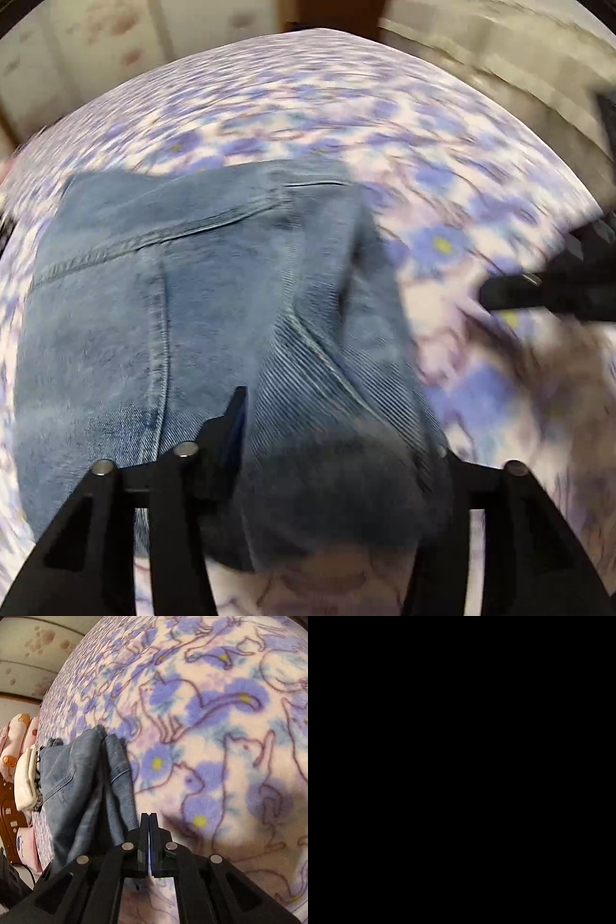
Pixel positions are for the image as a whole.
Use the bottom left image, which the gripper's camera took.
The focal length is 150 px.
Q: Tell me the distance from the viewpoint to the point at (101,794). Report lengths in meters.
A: 0.188 m
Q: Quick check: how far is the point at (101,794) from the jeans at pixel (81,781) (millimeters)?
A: 33 mm
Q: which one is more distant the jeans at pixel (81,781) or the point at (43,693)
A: the point at (43,693)
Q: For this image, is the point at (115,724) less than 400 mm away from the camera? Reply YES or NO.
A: YES
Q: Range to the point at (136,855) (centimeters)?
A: 7.3 cm
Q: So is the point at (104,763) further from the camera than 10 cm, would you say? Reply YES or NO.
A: YES
